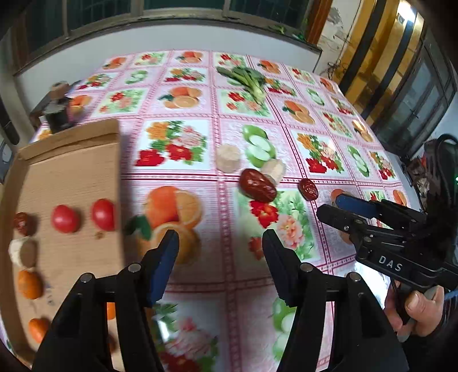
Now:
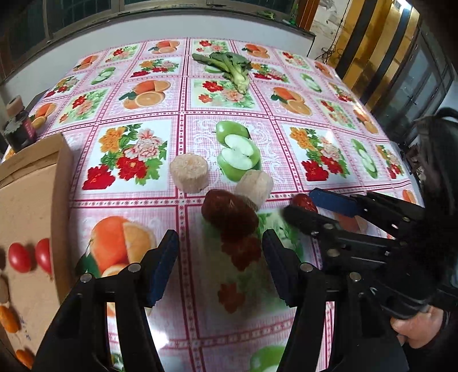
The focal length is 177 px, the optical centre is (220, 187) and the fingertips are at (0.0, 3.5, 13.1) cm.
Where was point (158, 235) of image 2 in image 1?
[204, 200]
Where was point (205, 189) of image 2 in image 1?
[237, 171]
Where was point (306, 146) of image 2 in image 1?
[309, 147]
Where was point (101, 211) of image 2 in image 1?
[154, 182]
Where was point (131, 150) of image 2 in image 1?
[178, 139]
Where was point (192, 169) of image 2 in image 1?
[232, 154]
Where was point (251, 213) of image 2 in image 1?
[272, 188]
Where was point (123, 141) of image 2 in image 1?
[169, 132]
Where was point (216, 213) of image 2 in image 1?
[250, 183]
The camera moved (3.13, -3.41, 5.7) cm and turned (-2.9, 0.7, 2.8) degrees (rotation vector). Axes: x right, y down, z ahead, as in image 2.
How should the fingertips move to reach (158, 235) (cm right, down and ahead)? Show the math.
Match in image 1: (204, 200)
Lens distortion: too large to triangulate
Depth by eye: about 13.5 cm
Right of the camera: about -5.1 cm
Down from the camera: about 3.9 cm
Offset = (right, down, depth) - fingertips = (-5.1, 3.9, 13.5) - (0.0, 3.5, 13.1) = (-5.1, 0.4, 0.4) cm
Would the fingertips close on that exact spot? no
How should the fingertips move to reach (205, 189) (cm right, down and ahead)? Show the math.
Match in image 1: (237, 171)
Lens distortion: small
Without the rotation = (237, 171) rotated by (2.9, -0.7, -2.8) degrees = (234, 161)
Shift in x = 234 - 205 = 29 px
Pixels from centre = 234 - 220 = 14 px
Depth = (focal length * move right - pixels from centre * move ahead) / shift = (177 * 3.13 - 14 * 5.7) / 29 = (554.01 - 79.8) / 29 = 474.21 / 29 = 16.4 cm
Right of the camera = (x - centre x) * depth / focal length = (205 - 220) * 16.4 / 177 = -1.4 cm
Down from the camera = (y - centre y) * depth / focal length = (189 - 187) * 16.4 / 177 = 0.2 cm
Offset = (right, down, depth) - fingertips = (-1.4, 0.2, 16.4) - (0.0, 3.5, 13.1) = (-1.4, -3.3, 3.3) cm
Would the fingertips close on that exact spot? no
